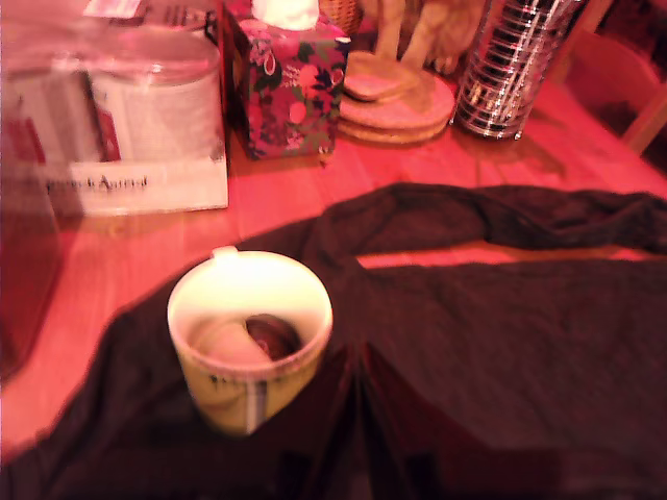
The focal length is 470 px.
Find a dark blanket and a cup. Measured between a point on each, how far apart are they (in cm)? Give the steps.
Dark blanket: pixel (473, 380), depth: about 31.8 cm
Cup: pixel (240, 388), depth: about 22.6 cm
Difference across the image: about 14.0 cm
Depth difference = 31.8 - 22.6 = 9.2 cm
Distance = sqrt(difference across the image^2 + depth difference^2) = sqrt(14.0^2 + 9.2^2) = 16.8 cm
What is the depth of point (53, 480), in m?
0.226
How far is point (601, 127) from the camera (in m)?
0.644
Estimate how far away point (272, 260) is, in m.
0.271
